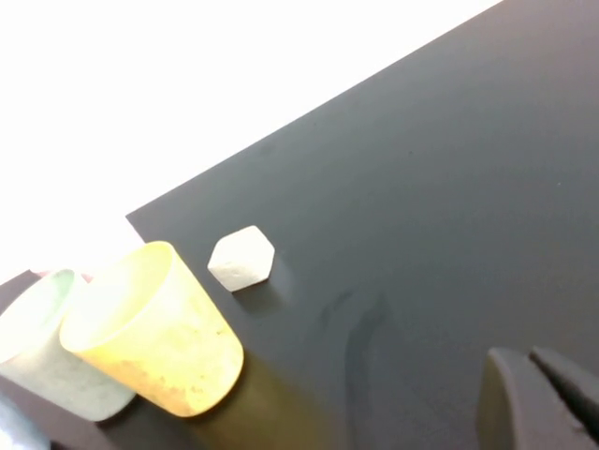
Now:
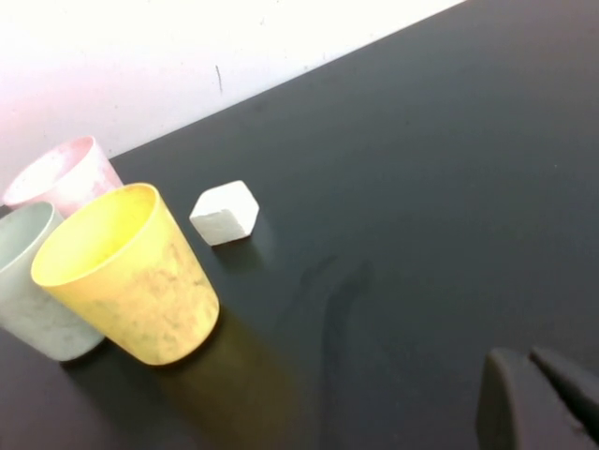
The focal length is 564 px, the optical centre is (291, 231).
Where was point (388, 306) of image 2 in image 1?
[407, 337]
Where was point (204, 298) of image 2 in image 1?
[228, 346]
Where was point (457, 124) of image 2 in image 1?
[457, 149]
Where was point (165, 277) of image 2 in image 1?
[187, 330]
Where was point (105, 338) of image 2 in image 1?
[136, 395]
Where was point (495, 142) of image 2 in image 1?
[496, 163]
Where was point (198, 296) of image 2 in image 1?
[222, 345]
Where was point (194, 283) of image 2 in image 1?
[216, 333]
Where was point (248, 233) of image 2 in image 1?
[266, 276]
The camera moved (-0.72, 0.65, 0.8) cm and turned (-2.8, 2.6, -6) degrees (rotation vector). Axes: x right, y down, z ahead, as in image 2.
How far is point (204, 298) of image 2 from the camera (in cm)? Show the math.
Match in image 1: (228, 346)
Lens distortion: small
Corrected for the turn = (228, 346) rotated by (2.8, -2.6, 6) degrees = (192, 310)
Parallax in x = 192 − 204 = -12 px
Pixels from centre = 192 − 291 = -99 px
Depth = (focal length × move right − pixels from centre × move ahead) ÷ parallax = (564 × (-0.72) − (-99) × 0.8) ÷ (-12) = (-406.08 − (-79.2)) ÷ (-12) = -326.88 ÷ (-12) = 27.2 cm
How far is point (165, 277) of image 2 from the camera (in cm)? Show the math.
Match in image 1: (187, 330)
Lens distortion: small
Corrected for the turn = (187, 330) rotated by (2.8, -2.6, 6) degrees = (153, 290)
Parallax in y = 290 − 277 = 13 px
Pixels from centre = 290 − 231 = 59 px
Depth = (focal length × move down − pixels from centre × move ahead) ÷ parallax = (564 × 0.65 − 59 × 0.8) ÷ 13 = (366.6 − 47.2) ÷ 13 = 319.4 ÷ 13 = 24.6 cm
